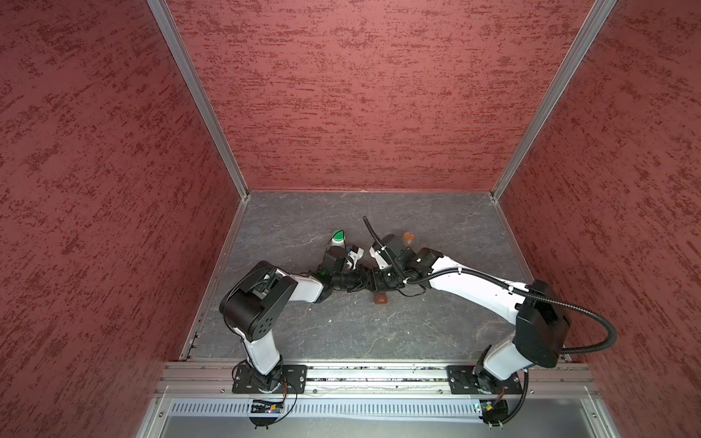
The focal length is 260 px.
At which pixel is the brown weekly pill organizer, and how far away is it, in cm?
(381, 298), 86.5 cm
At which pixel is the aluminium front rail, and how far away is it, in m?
(177, 380), 0.780 m
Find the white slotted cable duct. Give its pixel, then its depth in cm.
(469, 407), 72.3 cm
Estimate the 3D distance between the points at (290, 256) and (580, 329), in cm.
98.3
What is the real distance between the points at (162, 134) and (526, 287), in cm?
97.8
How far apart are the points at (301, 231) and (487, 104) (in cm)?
84.8
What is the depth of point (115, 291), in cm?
61.5
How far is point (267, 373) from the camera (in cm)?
63.7
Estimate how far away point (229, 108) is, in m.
0.964
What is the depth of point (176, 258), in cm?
82.8
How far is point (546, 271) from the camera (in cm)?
95.0
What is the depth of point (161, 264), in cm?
76.0
